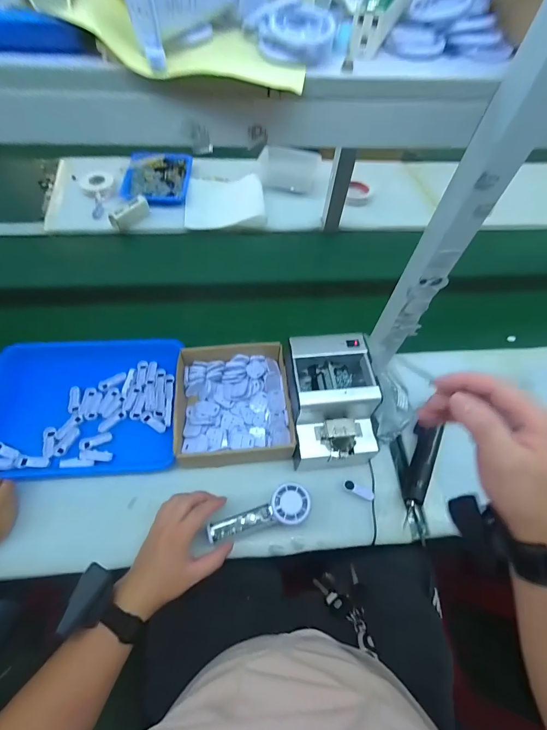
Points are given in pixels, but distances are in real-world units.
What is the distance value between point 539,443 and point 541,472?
21mm

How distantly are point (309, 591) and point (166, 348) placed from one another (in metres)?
0.516

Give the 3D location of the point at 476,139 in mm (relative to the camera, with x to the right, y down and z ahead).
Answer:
(205, -227, 329)

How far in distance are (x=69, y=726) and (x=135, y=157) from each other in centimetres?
123.8

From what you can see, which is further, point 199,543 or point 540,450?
point 199,543

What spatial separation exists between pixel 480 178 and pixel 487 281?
2.042 feet

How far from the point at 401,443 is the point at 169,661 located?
1.584 feet

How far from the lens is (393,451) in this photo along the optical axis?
0.595 metres

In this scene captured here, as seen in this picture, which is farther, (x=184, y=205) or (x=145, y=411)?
(x=184, y=205)

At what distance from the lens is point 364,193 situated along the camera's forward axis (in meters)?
0.974

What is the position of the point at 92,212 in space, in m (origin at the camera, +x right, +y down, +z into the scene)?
(-0.492, -0.414, 0.887)

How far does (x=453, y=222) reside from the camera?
376 millimetres

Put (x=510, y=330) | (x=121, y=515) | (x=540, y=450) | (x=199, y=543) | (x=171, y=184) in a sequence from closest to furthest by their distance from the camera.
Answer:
1. (x=540, y=450)
2. (x=199, y=543)
3. (x=121, y=515)
4. (x=510, y=330)
5. (x=171, y=184)

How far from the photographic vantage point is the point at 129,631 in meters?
0.389

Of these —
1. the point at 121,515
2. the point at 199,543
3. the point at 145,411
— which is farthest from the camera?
the point at 145,411

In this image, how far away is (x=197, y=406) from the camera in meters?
0.591

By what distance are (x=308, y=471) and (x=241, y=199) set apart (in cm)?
78.6

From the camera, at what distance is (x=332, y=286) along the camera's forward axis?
41.38 inches

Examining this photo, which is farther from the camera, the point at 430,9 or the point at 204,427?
the point at 204,427

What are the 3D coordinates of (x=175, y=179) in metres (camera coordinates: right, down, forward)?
(-0.288, -0.544, 0.959)

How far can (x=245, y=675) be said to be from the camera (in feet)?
1.092

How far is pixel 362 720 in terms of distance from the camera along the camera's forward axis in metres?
0.268

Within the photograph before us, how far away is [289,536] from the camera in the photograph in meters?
0.500
